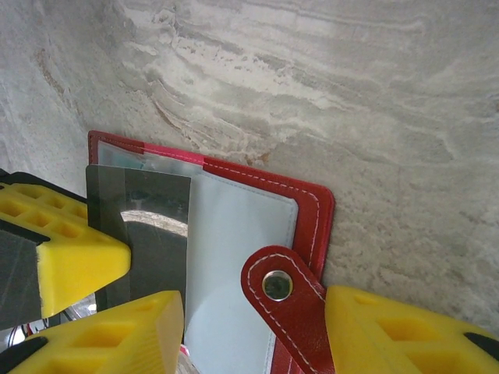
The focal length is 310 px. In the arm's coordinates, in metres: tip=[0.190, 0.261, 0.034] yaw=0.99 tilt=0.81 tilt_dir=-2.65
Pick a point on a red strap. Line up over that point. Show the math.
Red strap: at (292, 312)
Spot straight below the gripper: (268, 295)
Error right in the image ≈ 0.006 m
Error up in the image ≈ -0.006 m
Image right, in the arm's axes = (cos(yaw), sin(yaw)) = (cos(0.99), sin(0.99)) = (0.549, 0.836)
Image up, in the arm's axes = (-sin(yaw), cos(yaw)) = (-0.836, 0.549)
Move = error right · image right + error up · image up = 0.006 · (0.549, 0.836) + (-0.006) · (-0.836, 0.549) = (0.008, 0.002) m
Target = tip + move = (0.190, 0.261) + (0.008, 0.002) = (0.198, 0.263) m
Distance to move = √(0.008² + 0.002²) = 0.008 m
Lined up to begin with (within 0.02 m)? 0.008 < 0.02, so yes
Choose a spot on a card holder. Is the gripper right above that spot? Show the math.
Card holder: at (313, 204)
Spot straight below the gripper: (268, 295)
Error right in the image ≈ 0.010 m
Error up in the image ≈ 0.029 m
Image right, in the arm's axes = (cos(yaw), sin(yaw)) = (cos(0.99), sin(0.99)) = (0.549, 0.836)
Image up, in the arm's axes = (-sin(yaw), cos(yaw)) = (-0.836, 0.549)
Move = error right · image right + error up · image up = 0.010 · (0.549, 0.836) + 0.029 · (-0.836, 0.549) = (-0.019, 0.024) m
Target = tip + move = (0.190, 0.261) + (-0.019, 0.024) = (0.171, 0.285) m
Distance to move = √((-0.019)² + 0.024²) = 0.031 m
Lined up (within 0.02 m)? 0.031 ≥ 0.02, so no
